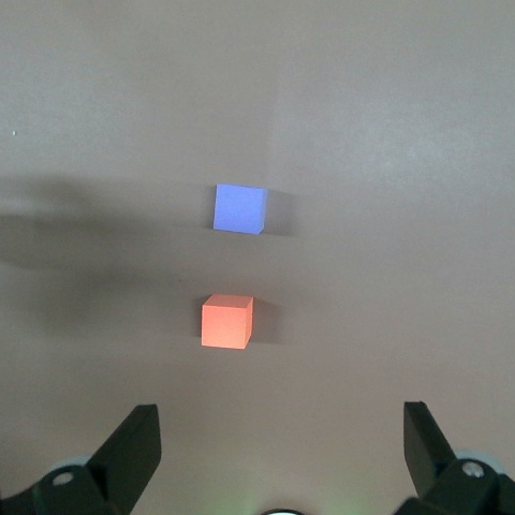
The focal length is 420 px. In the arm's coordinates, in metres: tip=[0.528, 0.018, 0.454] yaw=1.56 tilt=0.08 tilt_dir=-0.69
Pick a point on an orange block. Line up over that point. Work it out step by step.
Orange block: pixel (226, 313)
Where the gripper would land: (314, 245)
Gap right in the image: about -0.120 m
Gap up in the image: about -0.086 m
Image right, in the arm's axes = (cos(yaw), sin(yaw)) = (cos(1.56), sin(1.56)) = (0.011, 1.000)
Image up, in the arm's axes = (-sin(yaw), cos(yaw)) = (-1.000, 0.011)
Move = gap right * image right + gap up * image up = -0.120 * (0.011, 1.000) + (-0.086) * (-1.000, 0.011) = (0.085, -0.121) m
Goal = tip + move = (0.528, 0.018) + (0.085, -0.121) = (0.613, -0.103) m
Distance to move = sqrt(0.085^2 + (-0.121)^2) = 0.148 m
Lined up to begin with (within 0.02 m)? 0.148 >= 0.02, so no
